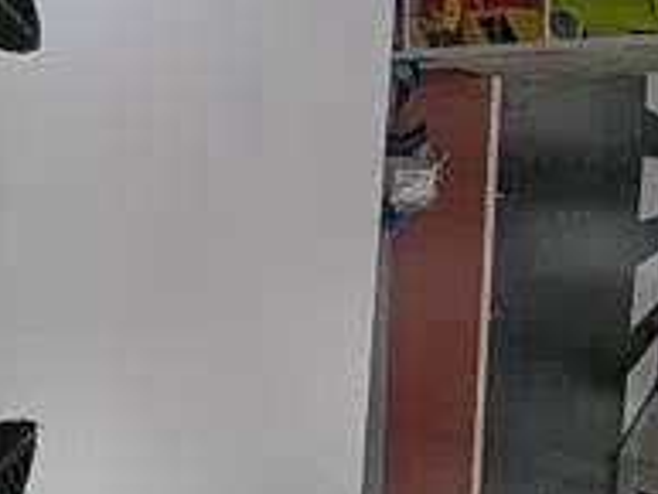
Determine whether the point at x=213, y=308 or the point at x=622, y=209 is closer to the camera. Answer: point at x=213, y=308
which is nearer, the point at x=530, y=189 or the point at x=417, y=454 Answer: point at x=417, y=454
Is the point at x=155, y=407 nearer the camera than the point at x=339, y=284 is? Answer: yes
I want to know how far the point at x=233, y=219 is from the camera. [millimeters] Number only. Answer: 367
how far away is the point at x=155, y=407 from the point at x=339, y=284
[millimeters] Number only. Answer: 157
